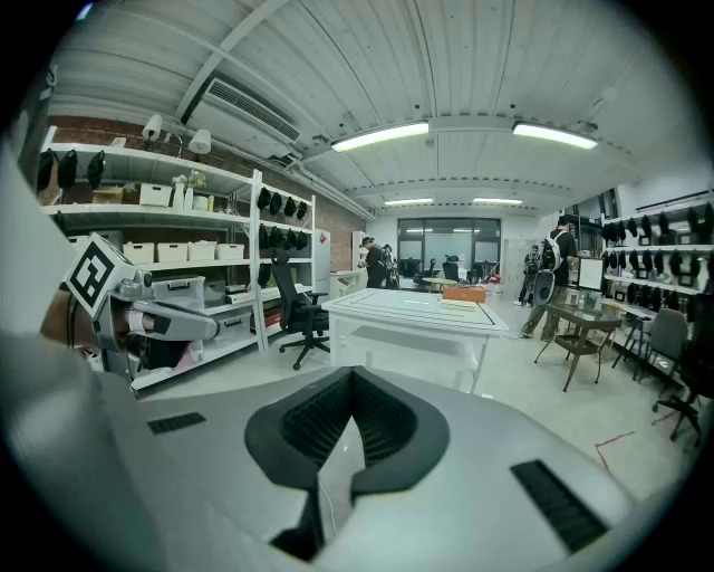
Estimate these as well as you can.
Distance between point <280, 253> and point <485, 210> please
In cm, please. 588.4cm
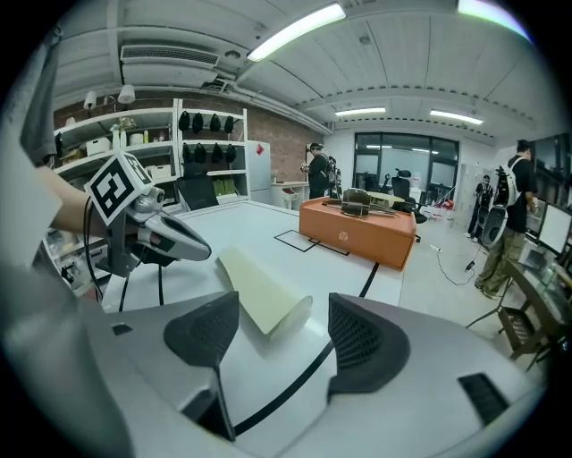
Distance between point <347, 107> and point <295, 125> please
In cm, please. 156.9cm
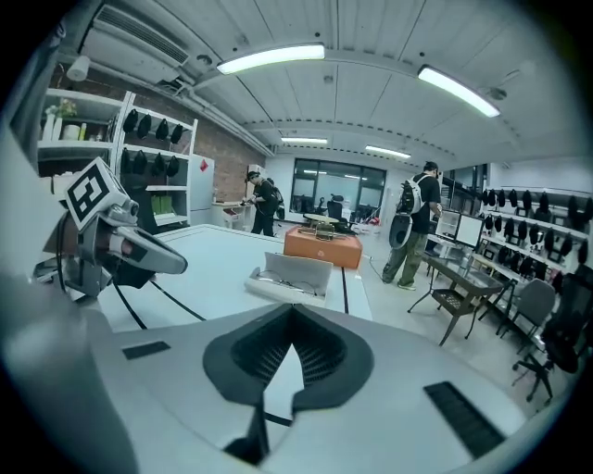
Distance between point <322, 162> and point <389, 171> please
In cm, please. 242.6cm
